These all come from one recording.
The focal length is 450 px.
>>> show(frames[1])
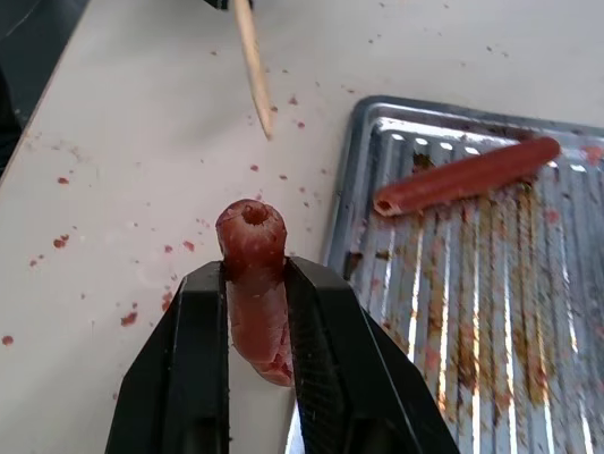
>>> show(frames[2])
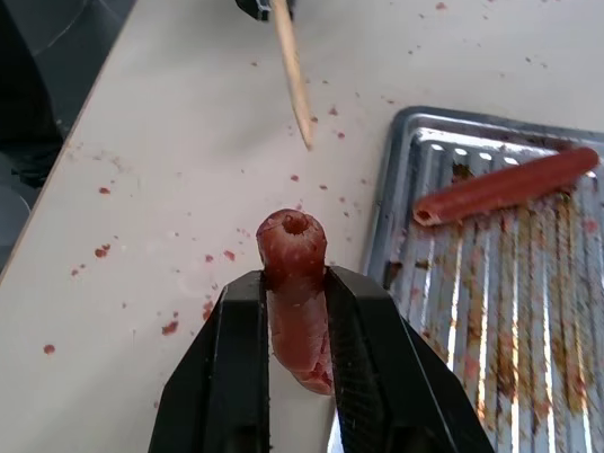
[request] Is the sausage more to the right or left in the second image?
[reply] right
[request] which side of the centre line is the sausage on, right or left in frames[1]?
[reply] right
